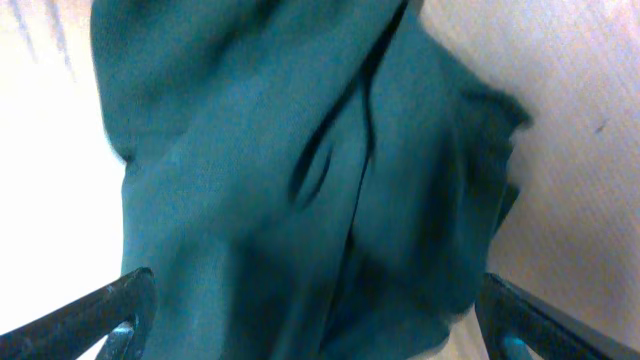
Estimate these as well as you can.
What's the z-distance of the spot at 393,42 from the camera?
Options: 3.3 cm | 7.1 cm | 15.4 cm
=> 15.4 cm
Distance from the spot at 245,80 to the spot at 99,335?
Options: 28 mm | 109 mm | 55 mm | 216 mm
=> 109 mm
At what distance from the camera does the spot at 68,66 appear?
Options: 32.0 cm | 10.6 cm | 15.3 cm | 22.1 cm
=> 15.3 cm
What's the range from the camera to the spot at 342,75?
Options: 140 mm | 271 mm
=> 140 mm
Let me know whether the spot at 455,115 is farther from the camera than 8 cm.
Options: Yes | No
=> Yes
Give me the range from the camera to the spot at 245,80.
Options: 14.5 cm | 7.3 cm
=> 14.5 cm
